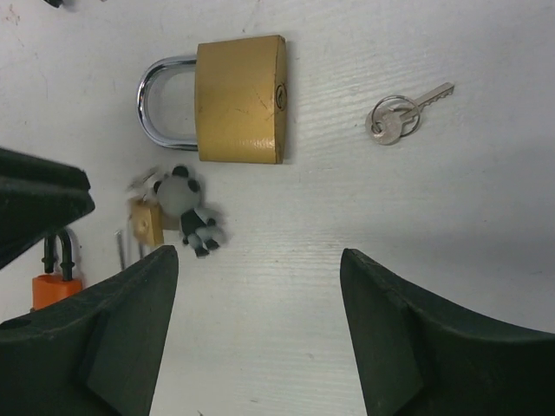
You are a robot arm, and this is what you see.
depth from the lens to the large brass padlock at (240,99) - 199 millimetres
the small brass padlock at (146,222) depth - 236 millimetres
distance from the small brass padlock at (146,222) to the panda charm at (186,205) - 29 millimetres
